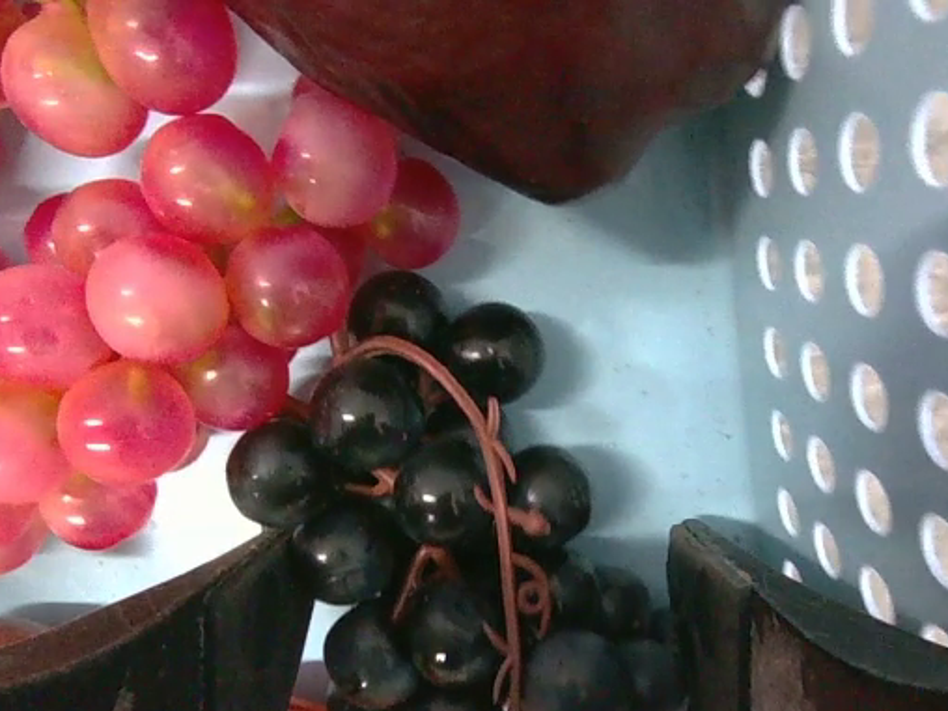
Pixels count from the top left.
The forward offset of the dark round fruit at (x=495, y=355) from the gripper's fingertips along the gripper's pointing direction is 1.1 cm.
